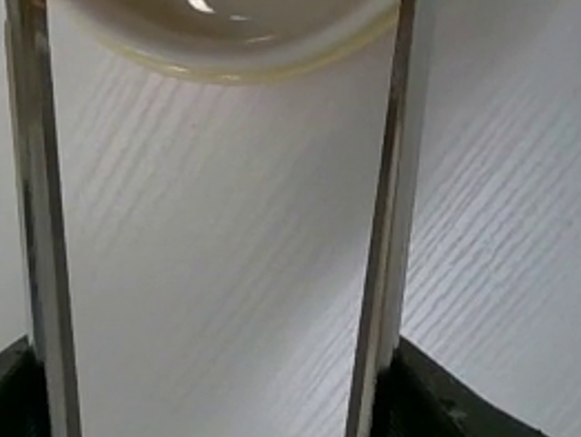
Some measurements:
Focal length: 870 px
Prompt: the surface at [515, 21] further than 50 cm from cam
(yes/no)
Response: no

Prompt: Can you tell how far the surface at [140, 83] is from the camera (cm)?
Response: It's roughly 26 cm from the lens.

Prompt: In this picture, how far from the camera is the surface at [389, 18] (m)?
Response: It's about 0.20 m away.

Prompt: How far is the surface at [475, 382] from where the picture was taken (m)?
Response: Roughly 0.27 m.

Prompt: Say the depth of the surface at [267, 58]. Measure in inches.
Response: Roughly 8 in.

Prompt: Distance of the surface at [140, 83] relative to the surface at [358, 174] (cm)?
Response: My estimate is 7 cm.

